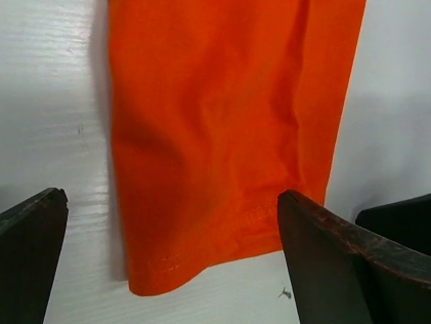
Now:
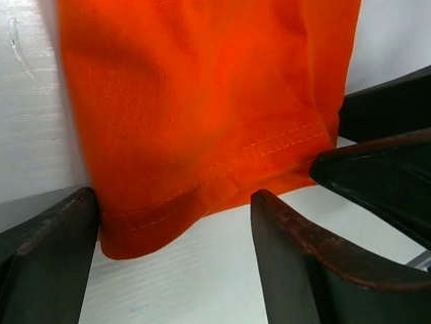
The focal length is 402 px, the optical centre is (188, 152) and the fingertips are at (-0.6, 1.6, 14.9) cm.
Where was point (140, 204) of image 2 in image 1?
[161, 254]
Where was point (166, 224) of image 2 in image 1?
[180, 269]
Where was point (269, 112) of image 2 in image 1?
[266, 185]
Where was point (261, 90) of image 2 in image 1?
[259, 169]
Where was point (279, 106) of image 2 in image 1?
[274, 180]
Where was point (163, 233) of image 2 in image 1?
[177, 277]
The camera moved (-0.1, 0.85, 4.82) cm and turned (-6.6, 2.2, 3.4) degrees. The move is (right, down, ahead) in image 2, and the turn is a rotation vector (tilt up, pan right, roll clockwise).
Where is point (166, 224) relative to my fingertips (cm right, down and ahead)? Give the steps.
Same point in image 1: (180, 269)
Lens distortion: small
Corrected for the turn = (180, 269) rotated by (6.6, -2.2, -3.4) degrees = (170, 221)
Disparity in x = 170 − 166 = 4 px, too small to triangulate
Depth by eye ≈ 15.3 cm
Right of the camera = (x − centre x) × depth ÷ focal length = (166 − 188) × 15.3 ÷ 402 = -0.8 cm
Down from the camera = (y − centre y) × depth ÷ focal length = (224 − 152) × 15.3 ÷ 402 = 2.7 cm
From the fingertips = (right, down, depth) − fingertips = (-0.8, 2.7, 15.3) − (-0.6, 1.6, 14.9) = (-0.2, 1.1, 0.4) cm
If I closed now, would that point be between the fingertips? yes
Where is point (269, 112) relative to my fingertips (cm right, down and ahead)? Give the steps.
Same point in image 1: (266, 185)
Lens distortion: small
Corrected for the turn = (266, 185) rotated by (6.6, -2.2, -3.4) degrees = (250, 134)
Disparity in y = 134 − 112 = 22 px
Pixels from centre = 134 − 152 = -18 px
Depth = (focal length × move down − pixels from centre × move ahead) ÷ disparity = (402 × 0.85 − (-18) × 4.82) ÷ 22 = (341.7 − (-86.76)) ÷ 22 = 428.46 ÷ 22 = 19.5 cm
Right of the camera = (x − centre x) × depth ÷ focal length = (269 − 188) × 19.5 ÷ 402 = 3.9 cm
Down from the camera = (y − centre y) × depth ÷ focal length = (112 − 152) × 19.5 ÷ 402 = -1.9 cm
From the fingertips = (right, down, depth) − fingertips = (3.9, -1.9, 19.5) − (-0.6, 1.6, 14.9) = (4.5, -3.5, 4.6) cm
If I closed now, would that point be between the fingertips? no
